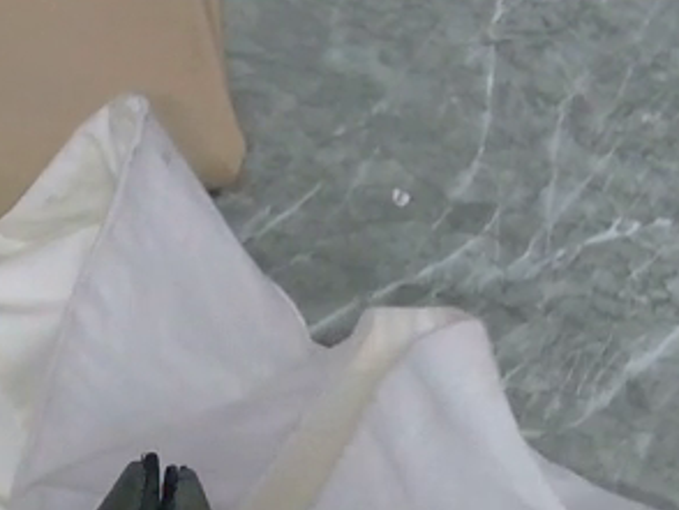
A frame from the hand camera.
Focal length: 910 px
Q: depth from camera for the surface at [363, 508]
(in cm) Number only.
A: 30.5
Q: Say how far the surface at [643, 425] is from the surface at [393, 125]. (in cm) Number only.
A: 16.6
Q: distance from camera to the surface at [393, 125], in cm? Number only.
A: 37.3
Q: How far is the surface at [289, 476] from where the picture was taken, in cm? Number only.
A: 29.9
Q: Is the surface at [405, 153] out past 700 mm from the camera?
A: No.
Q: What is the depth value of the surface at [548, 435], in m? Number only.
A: 0.383
